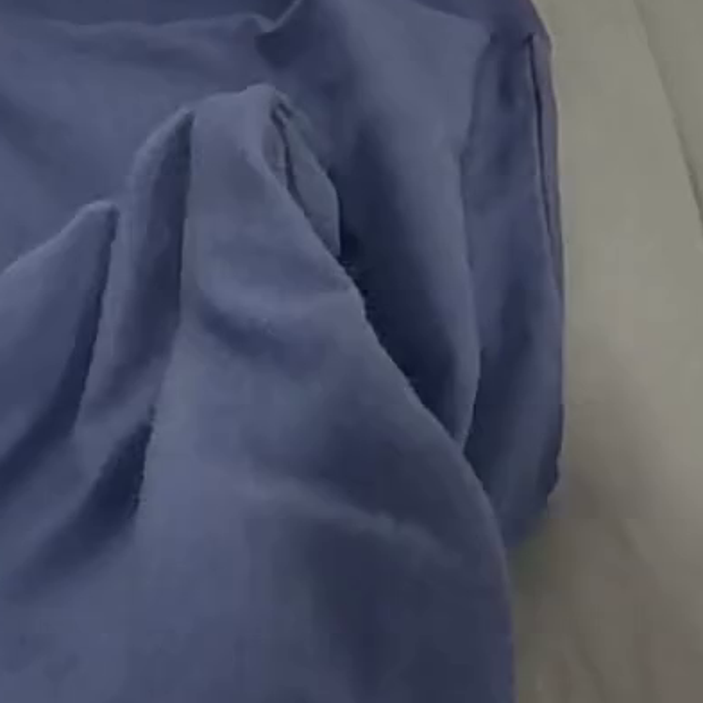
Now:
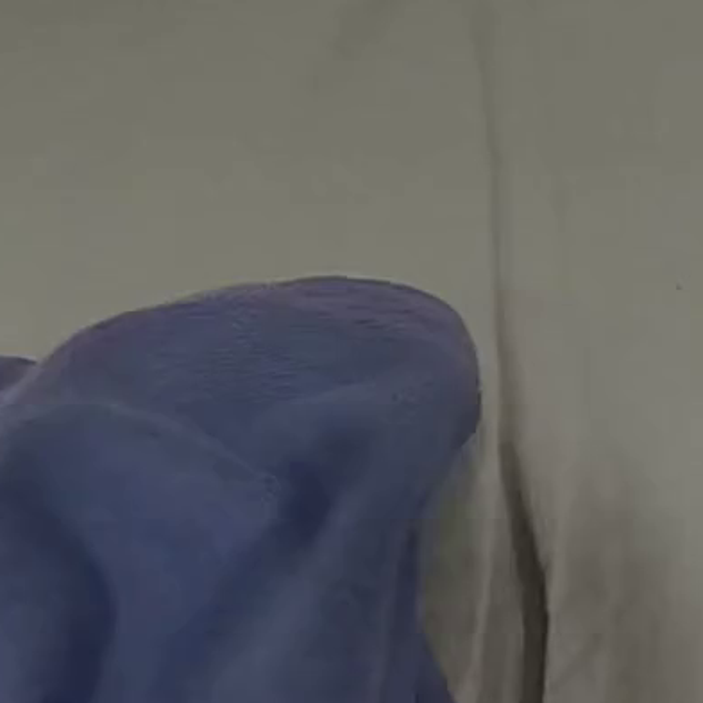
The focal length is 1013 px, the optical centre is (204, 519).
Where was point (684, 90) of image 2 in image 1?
out of view
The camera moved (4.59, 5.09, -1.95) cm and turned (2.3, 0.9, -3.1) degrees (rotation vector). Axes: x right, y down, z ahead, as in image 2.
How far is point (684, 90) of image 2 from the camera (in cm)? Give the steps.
In image 1: out of view, so can't triangulate
Depth by eye ~ 21.3 cm
